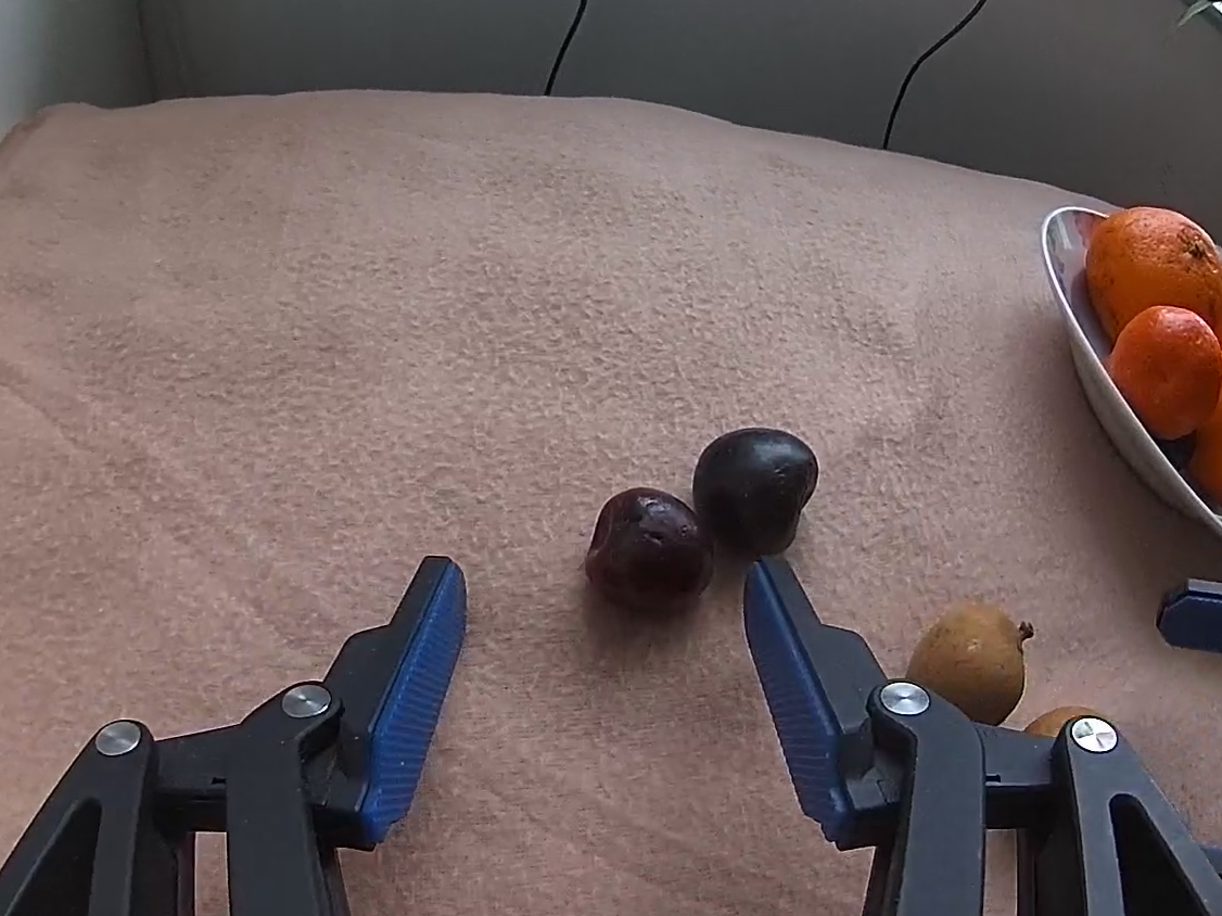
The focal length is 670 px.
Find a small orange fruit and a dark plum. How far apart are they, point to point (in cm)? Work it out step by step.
Small orange fruit: pixel (1163, 366), depth: about 14.7 cm
Dark plum: pixel (651, 557), depth: about 12.0 cm
Difference in the image plane: about 16.2 cm
Depth difference = 14.7 - 12.0 = 2.7 cm
Straight-line distance = sqrt(difference in the image plane^2 + depth difference^2) = sqrt(16.2^2 + 2.7^2) = 16.4 cm
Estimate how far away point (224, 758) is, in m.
0.066
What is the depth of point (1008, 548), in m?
0.152
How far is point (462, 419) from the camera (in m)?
0.147
